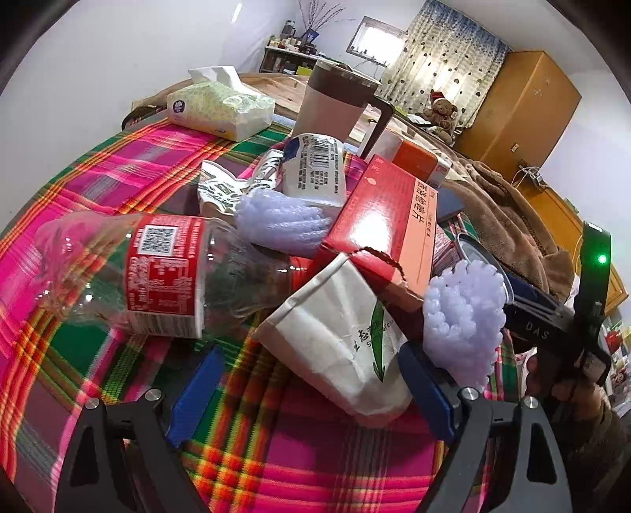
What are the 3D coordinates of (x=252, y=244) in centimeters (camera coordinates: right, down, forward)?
(-2.9, -1.5, 11.3)

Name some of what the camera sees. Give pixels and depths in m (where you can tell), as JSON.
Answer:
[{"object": "white paper bag", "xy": [338, 343], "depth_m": 0.093}, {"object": "clear plastic bottle", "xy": [157, 272]}]

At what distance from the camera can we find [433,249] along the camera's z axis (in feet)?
0.402

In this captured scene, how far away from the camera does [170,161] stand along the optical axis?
0.663 ft

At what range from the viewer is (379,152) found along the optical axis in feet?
1.019

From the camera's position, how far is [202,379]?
3.19 inches

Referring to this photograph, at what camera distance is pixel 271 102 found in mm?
283

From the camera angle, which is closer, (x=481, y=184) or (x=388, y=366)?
(x=388, y=366)

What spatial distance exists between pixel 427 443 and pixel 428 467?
0.062 ft

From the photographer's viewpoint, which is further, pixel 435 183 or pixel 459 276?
pixel 435 183

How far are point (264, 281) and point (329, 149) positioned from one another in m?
0.101

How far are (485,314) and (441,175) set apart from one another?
1.166 ft

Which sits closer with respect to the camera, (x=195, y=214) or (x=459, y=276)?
(x=459, y=276)

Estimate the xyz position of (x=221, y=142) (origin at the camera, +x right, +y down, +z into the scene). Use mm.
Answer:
(-115, -169, 256)

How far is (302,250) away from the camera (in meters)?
0.114

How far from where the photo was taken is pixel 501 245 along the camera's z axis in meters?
0.549

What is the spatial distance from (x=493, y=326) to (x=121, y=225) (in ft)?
0.525

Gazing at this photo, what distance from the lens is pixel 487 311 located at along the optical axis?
7.6 centimetres
